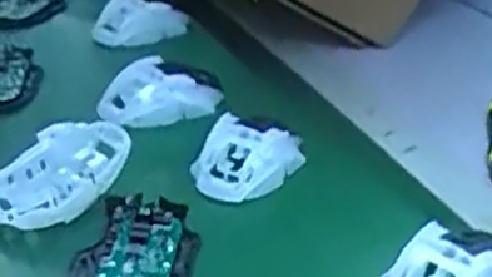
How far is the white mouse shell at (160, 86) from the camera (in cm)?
72.1
